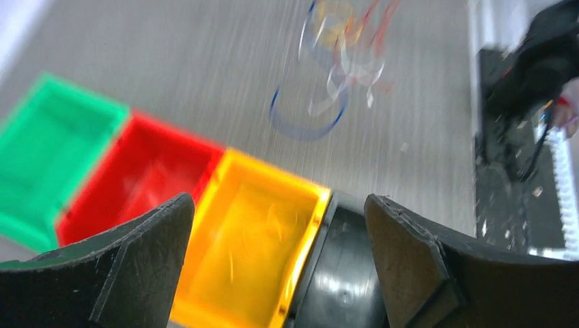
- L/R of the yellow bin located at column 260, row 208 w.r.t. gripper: Left.
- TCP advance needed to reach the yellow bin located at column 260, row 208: 0.116 meters.
